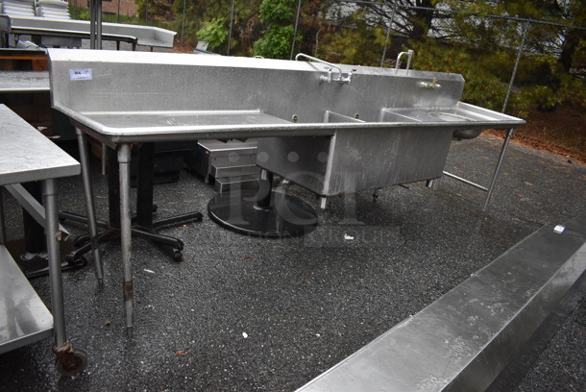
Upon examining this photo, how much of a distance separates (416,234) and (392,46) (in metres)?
7.12

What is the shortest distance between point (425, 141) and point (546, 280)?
122 centimetres

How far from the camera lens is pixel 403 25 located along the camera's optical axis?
9820 mm

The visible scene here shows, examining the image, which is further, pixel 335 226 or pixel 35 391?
pixel 335 226

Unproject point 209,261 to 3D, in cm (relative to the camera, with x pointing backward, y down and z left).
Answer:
(-300, 43, 54)

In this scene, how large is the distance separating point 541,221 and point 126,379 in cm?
413

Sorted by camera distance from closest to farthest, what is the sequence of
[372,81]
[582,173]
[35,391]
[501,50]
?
[35,391]
[372,81]
[582,173]
[501,50]

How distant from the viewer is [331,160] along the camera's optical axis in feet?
8.99

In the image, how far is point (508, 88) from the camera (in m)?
8.52

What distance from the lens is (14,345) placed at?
5.85 ft

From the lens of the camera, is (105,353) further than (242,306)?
No

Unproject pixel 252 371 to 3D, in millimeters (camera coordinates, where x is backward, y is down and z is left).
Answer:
(-2076, 786, 183)

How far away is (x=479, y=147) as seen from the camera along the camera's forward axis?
24.9ft

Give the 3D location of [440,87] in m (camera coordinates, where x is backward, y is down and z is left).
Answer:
(-4.28, -1.00, -1.36)

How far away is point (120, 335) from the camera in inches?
86.5

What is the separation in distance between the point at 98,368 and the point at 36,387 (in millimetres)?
233

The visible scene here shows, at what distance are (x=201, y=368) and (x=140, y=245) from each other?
1.27 m

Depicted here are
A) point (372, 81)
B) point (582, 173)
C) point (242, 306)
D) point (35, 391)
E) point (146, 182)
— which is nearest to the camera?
point (35, 391)

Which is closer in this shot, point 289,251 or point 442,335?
point 442,335

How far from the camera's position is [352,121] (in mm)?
3199

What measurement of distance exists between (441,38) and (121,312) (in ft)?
29.3

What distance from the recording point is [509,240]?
13.0ft

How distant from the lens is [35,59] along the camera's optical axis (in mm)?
3826
